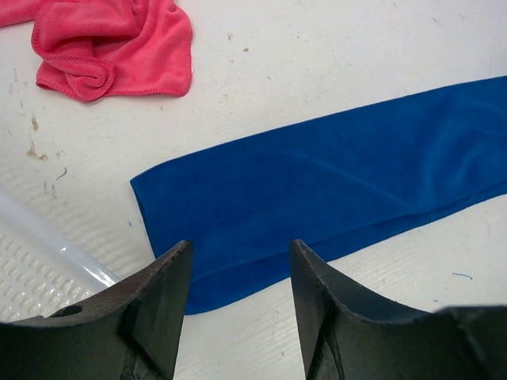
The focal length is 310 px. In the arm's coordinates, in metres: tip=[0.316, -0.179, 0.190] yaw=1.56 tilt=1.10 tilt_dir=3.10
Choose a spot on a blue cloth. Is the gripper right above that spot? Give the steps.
Blue cloth: at (342, 181)
Going straight down, the gripper lands at: (235, 259)
Gap right in the image ≈ 0.118 m
Gap up in the image ≈ 0.087 m
Image right, in the arm's axes = (cos(yaw), sin(yaw)) = (cos(1.56), sin(1.56)) = (0.011, 1.000)
Image up, in the arm's axes = (-sin(yaw), cos(yaw)) = (-1.000, 0.011)
Move = gap right · image right + gap up · image up = 0.118 · (0.011, 1.000) + 0.087 · (-1.000, 0.011) = (-0.086, 0.119) m
Goal = tip + move = (0.316, -0.179) + (-0.086, 0.119) = (0.230, -0.060) m
Length of the move = √((-0.086)² + 0.119²) = 0.147 m
Lined up (within 0.02 m)? 0.147 ≥ 0.02, so no
